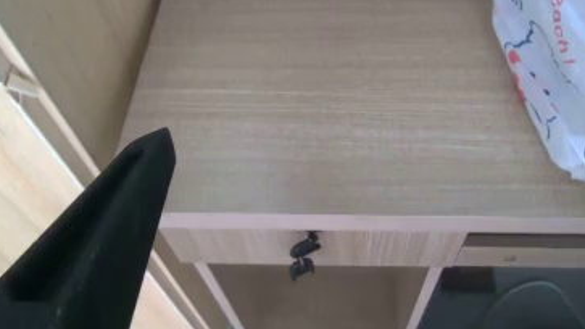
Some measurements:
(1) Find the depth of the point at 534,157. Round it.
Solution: 18 in
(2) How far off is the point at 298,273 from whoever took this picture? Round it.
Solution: 20 in
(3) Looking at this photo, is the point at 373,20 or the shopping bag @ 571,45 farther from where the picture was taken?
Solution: the point at 373,20
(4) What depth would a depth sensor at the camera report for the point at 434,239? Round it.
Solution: 19 in
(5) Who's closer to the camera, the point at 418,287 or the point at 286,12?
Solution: the point at 286,12
